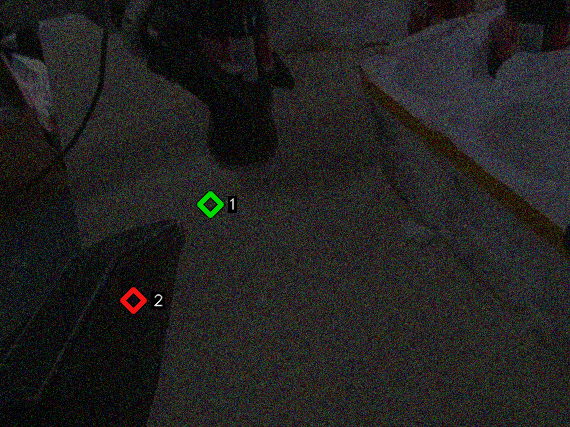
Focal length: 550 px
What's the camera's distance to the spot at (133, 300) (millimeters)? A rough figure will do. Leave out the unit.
78
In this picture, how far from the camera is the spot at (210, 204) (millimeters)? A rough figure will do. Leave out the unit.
448
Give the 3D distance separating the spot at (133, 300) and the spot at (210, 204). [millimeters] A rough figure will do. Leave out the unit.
373
